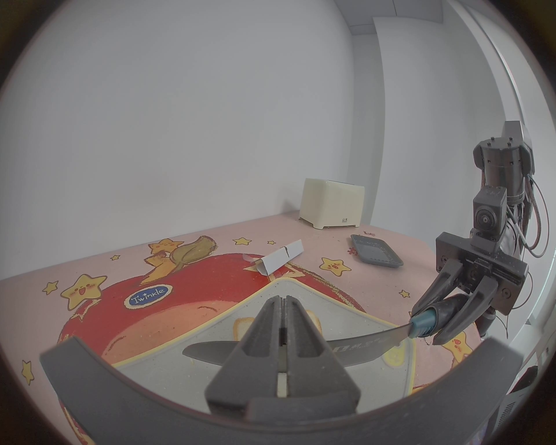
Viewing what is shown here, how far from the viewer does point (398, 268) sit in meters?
0.274

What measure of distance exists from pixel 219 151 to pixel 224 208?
0.494 ft

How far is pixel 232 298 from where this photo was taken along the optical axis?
172mm

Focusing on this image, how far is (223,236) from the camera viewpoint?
34.8cm

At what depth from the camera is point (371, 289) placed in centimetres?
20.8

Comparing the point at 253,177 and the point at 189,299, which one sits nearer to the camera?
the point at 189,299

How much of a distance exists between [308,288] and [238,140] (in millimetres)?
402

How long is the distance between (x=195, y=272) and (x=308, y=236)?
11.65 inches

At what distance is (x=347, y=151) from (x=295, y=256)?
3.960 ft

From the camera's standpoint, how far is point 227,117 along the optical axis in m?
0.338

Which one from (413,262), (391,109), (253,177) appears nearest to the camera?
(413,262)

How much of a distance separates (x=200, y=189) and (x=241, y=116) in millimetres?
237

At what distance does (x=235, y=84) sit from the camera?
32.0cm

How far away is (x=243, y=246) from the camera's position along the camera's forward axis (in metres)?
0.315

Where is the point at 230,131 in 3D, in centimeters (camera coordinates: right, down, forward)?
(-13.2, -23.8, 35.8)

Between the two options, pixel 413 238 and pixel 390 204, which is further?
pixel 390 204

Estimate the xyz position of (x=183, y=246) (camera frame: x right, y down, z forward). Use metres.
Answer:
(-0.195, 0.049, 0.274)

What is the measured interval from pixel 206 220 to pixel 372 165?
1.339m

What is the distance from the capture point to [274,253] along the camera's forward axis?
244 mm

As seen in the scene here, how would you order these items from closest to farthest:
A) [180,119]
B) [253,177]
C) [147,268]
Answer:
[147,268] < [180,119] < [253,177]

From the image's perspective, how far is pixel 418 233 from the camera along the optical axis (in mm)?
994

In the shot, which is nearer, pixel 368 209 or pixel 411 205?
pixel 411 205

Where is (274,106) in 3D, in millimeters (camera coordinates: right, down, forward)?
(-21, -399, 451)
